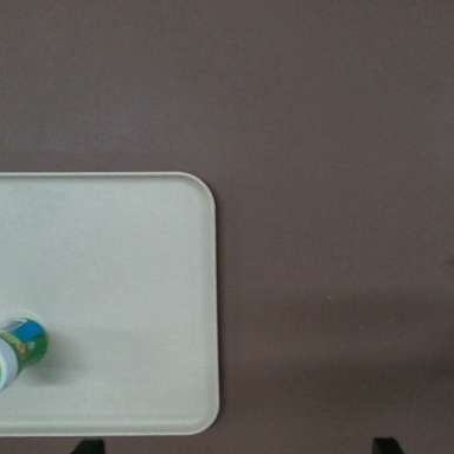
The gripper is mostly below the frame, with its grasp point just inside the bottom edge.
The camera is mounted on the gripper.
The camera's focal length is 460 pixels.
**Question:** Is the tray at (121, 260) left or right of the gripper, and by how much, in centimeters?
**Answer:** It's 14.0 centimetres left.

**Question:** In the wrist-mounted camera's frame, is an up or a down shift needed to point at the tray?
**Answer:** It's up.

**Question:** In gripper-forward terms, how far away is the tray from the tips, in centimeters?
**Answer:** Still 30.6 centimetres.

